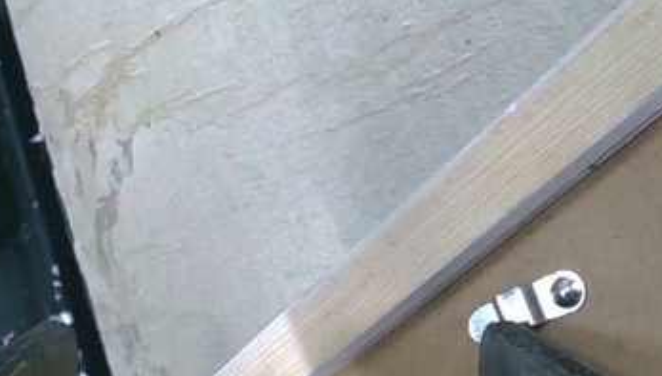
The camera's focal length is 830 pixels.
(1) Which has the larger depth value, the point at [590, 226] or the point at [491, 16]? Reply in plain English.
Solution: Farther: the point at [491, 16]
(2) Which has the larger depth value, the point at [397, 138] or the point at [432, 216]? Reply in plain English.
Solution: Farther: the point at [397, 138]
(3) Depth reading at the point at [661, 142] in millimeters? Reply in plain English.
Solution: I'd estimate 138 millimeters.
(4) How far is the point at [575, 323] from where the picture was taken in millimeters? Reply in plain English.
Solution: Estimated at 146 millimeters.
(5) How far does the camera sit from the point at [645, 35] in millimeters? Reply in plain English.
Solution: Roughly 132 millimeters.
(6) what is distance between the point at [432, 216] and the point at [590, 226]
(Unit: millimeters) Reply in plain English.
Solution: approx 28 millimeters
